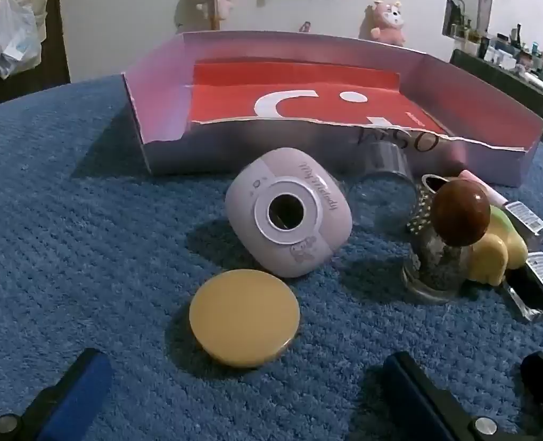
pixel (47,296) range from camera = 5 in.
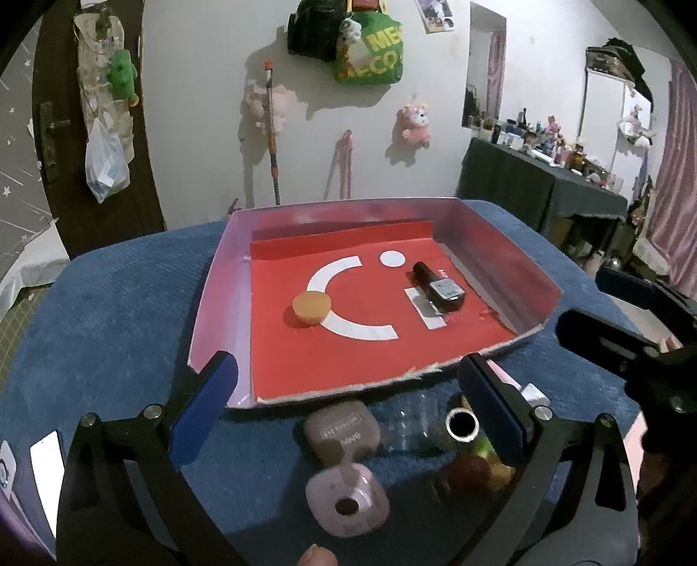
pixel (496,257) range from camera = 12 in.
